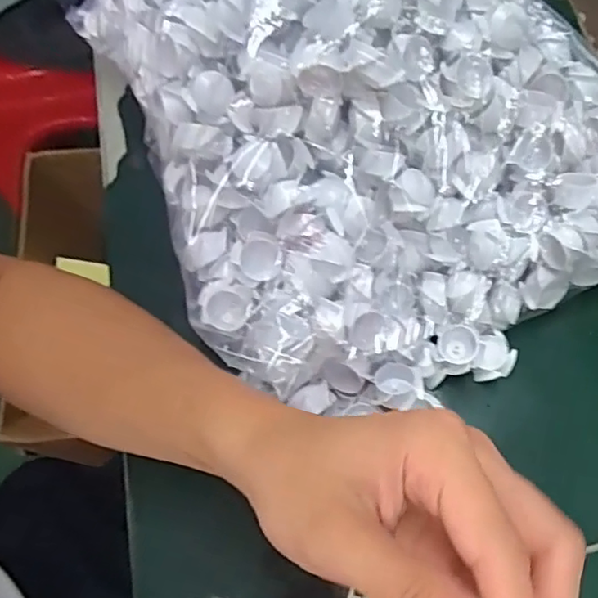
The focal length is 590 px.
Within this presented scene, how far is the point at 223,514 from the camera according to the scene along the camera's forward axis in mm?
364

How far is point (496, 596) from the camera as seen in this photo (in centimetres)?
15.5

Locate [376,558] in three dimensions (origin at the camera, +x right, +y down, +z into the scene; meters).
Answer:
(0.025, 0.080, 0.176)

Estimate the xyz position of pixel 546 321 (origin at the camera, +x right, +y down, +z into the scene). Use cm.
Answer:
(16.5, 1.4, 37.1)

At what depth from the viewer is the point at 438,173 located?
355mm

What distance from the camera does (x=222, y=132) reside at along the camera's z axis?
0.383 m

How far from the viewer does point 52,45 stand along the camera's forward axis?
0.850 meters

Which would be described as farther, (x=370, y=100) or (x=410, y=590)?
(x=370, y=100)

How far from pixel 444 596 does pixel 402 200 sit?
242 millimetres

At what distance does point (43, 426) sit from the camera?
754 millimetres

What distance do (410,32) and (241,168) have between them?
0.409 ft

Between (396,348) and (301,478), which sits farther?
(396,348)

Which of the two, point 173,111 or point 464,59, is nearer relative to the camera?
point 464,59

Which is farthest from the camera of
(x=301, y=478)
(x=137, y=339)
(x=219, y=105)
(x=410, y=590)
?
(x=219, y=105)

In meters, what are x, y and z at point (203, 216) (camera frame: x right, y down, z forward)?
(-0.052, -0.047, 0.375)

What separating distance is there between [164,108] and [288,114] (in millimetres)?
77

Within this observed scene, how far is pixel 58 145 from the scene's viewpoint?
0.967 metres

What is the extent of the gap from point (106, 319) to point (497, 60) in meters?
0.267

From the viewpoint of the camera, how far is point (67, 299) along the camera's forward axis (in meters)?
0.360

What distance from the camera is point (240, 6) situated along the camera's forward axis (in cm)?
35.6

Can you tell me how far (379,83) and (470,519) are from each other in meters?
0.252

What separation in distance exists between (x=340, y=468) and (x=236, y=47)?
0.273m

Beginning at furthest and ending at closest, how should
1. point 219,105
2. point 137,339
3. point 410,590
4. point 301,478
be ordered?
1. point 219,105
2. point 137,339
3. point 301,478
4. point 410,590
